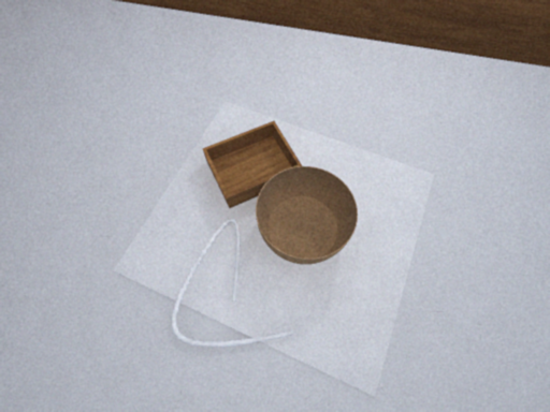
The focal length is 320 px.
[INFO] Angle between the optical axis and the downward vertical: 25°
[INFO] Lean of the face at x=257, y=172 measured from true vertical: 90°
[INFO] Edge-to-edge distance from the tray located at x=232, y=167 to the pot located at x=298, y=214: 1 cm
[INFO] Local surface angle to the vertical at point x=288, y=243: 90°
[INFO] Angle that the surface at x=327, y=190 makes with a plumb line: 15°
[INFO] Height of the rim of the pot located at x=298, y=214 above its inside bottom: 6 cm
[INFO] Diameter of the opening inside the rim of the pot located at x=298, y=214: 12 cm
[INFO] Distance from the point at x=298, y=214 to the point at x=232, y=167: 12 cm
